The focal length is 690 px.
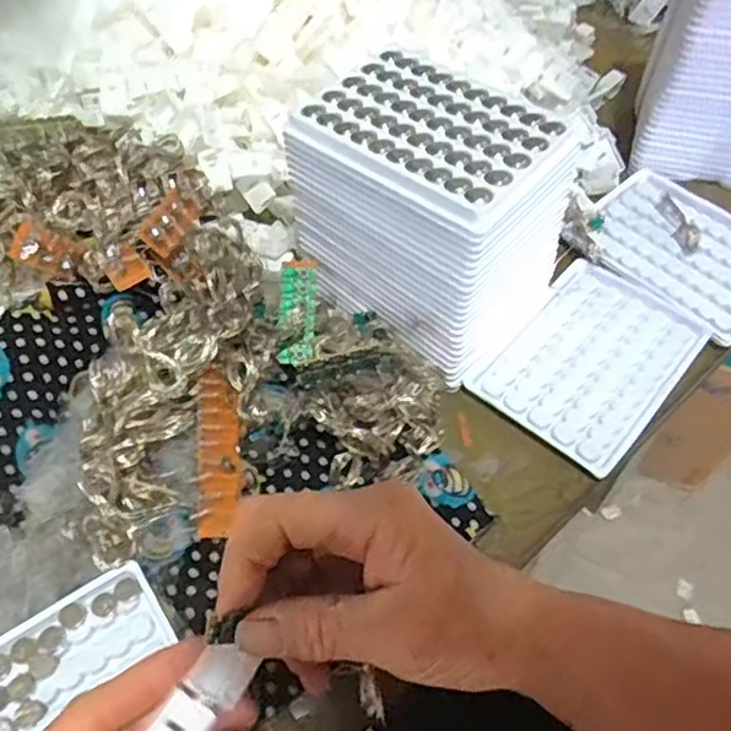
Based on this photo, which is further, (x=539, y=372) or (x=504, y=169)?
(x=539, y=372)

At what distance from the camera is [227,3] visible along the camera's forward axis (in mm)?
475

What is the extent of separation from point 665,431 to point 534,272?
0.80 metres

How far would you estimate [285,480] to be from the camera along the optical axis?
1.225ft

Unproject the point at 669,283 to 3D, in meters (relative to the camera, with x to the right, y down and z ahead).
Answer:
(0.194, -0.052, 0.441)

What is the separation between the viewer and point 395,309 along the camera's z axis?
39.4 centimetres

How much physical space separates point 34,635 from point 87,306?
0.18m

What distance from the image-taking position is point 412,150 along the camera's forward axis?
1.112ft

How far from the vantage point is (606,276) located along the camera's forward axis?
44.6 centimetres

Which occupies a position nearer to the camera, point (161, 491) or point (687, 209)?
point (161, 491)

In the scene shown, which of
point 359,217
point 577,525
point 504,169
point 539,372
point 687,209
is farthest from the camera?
point 577,525

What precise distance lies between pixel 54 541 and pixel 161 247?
0.17m

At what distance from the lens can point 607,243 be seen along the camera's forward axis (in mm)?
461

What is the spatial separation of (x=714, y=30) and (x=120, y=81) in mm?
389

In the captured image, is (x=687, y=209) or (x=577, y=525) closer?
(x=687, y=209)

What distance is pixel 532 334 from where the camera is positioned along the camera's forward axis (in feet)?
1.39

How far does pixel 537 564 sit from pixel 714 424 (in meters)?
0.38

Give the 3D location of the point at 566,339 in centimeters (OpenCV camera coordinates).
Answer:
(12.3, -1.6, 42.3)

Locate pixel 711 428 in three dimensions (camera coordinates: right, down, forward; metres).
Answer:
(0.560, 0.102, 1.115)

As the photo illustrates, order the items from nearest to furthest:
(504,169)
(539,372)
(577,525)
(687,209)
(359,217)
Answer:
(504,169)
(359,217)
(539,372)
(687,209)
(577,525)

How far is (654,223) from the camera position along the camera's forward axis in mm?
471

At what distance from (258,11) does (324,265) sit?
0.654 feet

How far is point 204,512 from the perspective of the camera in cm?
34.4
